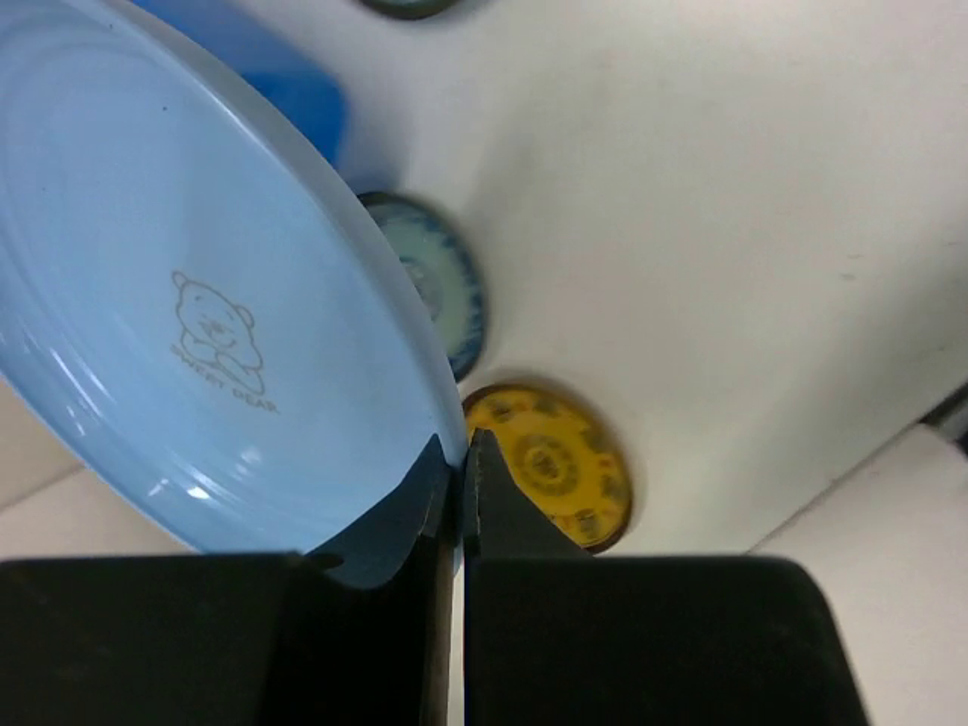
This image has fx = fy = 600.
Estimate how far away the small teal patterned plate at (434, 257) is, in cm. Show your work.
Physical size ≈ 12.0 cm
Edge pixels: (397, 195), (480, 350)
Size in pixels = √((480 - 397)² + (350 - 195)²) = 176 px
Depth = focal length × physical size / size in pixels = 600 × 12.0 / 176 = 40.9 cm
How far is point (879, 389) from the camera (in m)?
0.309
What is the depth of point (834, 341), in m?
0.311
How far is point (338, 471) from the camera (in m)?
0.187
